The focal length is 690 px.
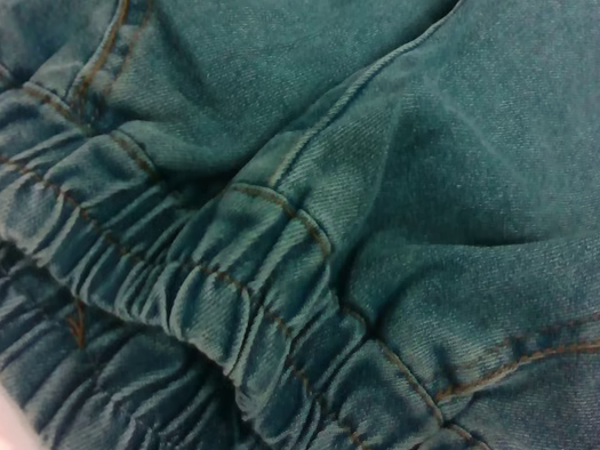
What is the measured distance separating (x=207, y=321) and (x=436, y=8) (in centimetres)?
15.5

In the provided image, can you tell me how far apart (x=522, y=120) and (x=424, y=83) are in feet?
0.128

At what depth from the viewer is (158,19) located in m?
0.210

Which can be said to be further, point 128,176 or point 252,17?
point 252,17

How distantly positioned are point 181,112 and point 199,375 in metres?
0.074

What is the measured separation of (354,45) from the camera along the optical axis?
237 millimetres

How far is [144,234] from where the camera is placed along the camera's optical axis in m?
0.183

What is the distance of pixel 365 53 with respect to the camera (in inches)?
9.34

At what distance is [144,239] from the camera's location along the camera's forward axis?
18.3 cm

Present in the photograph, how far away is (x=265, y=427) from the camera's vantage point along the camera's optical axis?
176 millimetres

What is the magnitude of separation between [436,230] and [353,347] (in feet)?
0.158

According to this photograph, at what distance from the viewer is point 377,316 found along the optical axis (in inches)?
7.73

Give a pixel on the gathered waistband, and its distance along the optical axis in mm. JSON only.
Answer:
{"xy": [196, 311], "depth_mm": 172}

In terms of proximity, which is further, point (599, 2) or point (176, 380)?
point (599, 2)

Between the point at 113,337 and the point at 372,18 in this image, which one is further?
the point at 372,18

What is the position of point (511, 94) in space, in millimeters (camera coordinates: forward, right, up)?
(235, 70, 44)

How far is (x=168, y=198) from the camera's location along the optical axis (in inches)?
7.40

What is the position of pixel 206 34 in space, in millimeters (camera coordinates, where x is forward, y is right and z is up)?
(214, -29, 59)
